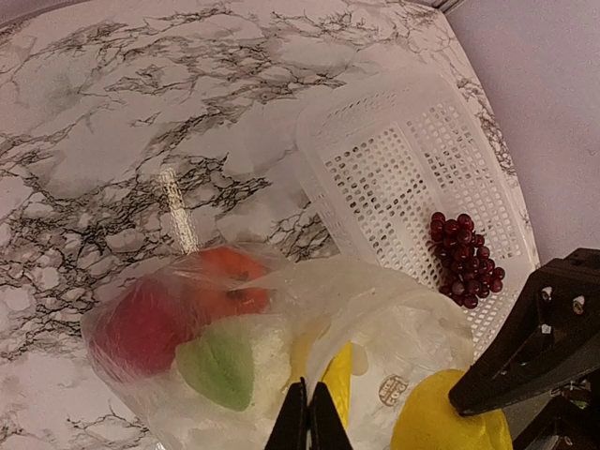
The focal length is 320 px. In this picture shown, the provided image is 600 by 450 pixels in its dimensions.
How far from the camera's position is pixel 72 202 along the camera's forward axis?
9.95 inches

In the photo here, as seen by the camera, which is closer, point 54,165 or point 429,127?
point 54,165

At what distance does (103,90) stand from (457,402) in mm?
397

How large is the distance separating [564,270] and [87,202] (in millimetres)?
367

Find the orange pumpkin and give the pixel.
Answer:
[228,281]

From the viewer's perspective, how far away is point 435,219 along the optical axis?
41.6 centimetres

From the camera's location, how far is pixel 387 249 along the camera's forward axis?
39.5 cm

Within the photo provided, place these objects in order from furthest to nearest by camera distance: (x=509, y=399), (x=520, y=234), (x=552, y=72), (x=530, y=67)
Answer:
(x=530, y=67)
(x=552, y=72)
(x=520, y=234)
(x=509, y=399)

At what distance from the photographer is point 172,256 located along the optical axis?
0.290m

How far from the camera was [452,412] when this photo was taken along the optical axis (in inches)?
3.93

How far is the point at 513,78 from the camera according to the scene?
21.37 inches

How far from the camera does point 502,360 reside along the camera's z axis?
105mm

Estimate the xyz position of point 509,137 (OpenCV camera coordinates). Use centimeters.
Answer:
(46.8, -21.6, 60.3)

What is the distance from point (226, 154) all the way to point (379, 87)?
247 mm

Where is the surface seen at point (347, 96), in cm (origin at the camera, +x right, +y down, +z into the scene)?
(5.5, -17.9, 39.1)

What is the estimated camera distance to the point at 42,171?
24.1 cm

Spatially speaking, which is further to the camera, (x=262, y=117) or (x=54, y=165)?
(x=262, y=117)

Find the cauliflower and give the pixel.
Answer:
(225, 360)

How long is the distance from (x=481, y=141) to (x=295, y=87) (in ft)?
0.836
